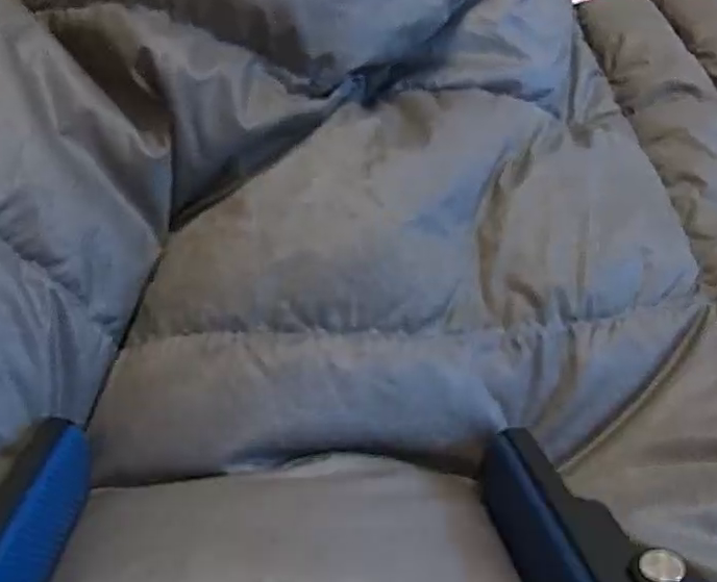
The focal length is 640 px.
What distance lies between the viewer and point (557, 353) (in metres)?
0.11

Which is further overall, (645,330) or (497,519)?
(645,330)

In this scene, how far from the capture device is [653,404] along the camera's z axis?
0.376ft

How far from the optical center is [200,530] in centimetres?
8.6

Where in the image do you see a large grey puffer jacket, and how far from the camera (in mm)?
(296, 184), 115 mm

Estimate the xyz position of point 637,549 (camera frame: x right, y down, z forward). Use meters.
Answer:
(0.039, 0.035, 0.076)

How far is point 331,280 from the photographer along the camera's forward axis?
108 millimetres

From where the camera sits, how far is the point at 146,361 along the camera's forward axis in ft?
0.34

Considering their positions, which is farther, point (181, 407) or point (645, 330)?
point (645, 330)

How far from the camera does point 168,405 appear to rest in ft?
0.33

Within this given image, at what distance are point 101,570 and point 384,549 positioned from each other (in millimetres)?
40

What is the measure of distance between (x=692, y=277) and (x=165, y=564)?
4.75 inches

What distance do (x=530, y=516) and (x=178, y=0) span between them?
0.11 m

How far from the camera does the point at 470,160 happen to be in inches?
4.97

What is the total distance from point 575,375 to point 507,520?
33mm

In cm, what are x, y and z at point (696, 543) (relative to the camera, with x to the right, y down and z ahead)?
(6.1, 4.4, 9.6)

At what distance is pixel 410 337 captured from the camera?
0.11 metres
